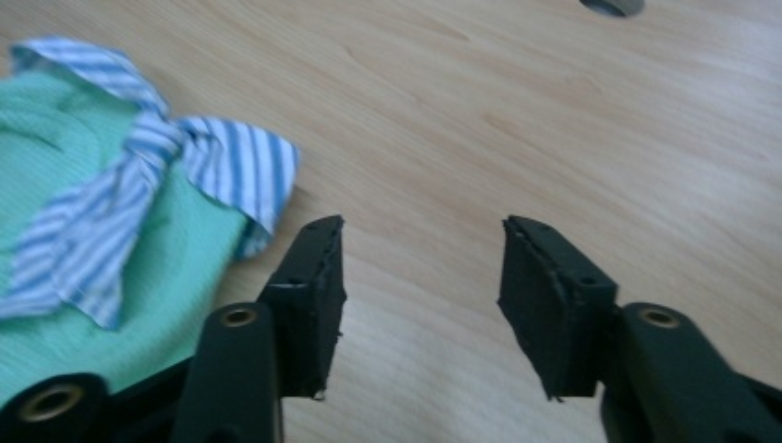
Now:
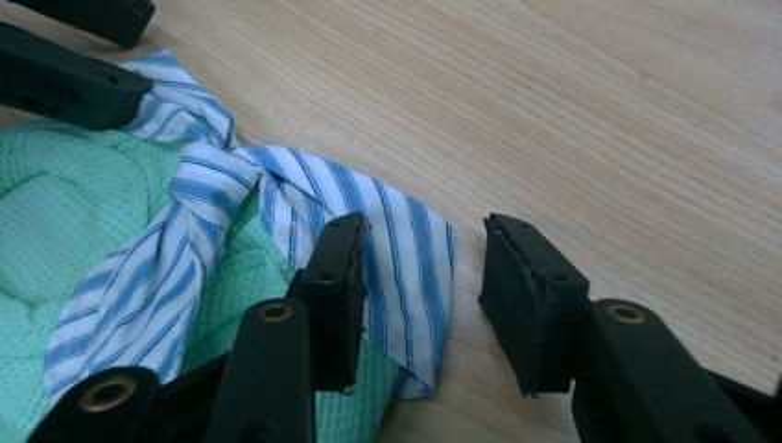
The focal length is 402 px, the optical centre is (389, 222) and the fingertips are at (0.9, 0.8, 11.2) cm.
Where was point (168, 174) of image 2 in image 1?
[118, 135]
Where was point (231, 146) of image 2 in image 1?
[169, 120]
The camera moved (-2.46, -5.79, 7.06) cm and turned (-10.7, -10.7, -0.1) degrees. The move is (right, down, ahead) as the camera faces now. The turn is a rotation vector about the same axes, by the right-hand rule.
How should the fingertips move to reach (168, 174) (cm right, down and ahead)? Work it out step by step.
Match in image 1: (118, 135)
Lens distortion: small
With the camera's turn undone = (118, 135) rotated by (10.7, 10.7, 0.1) degrees = (205, 65)
Shift in y = 65 - 174 = -109 px
Pixels from centre = 65 - 222 = -157 px
Depth = (focal length · move down - pixels from centre · move ahead) / shift = (402 · (-5.79) - (-157) · 7.06) / (-109) = (-2327.58 - (-1108.42)) / (-109) = -1219.16 / (-109) = 11.2 cm
Right of the camera = (x - centre x) · depth / focal length = (168 - 389) · 11.2 / 402 = -6.2 cm
Down from the camera = (y - centre y) · depth / focal length = (174 - 222) · 11.2 / 402 = -1.3 cm
Offset = (right, down, depth) - fingertips = (-6.2, -1.3, 11.2) - (0.9, 0.8, 11.2) = (-7.1, -2.1, 0.0) cm
Between the fingers? no
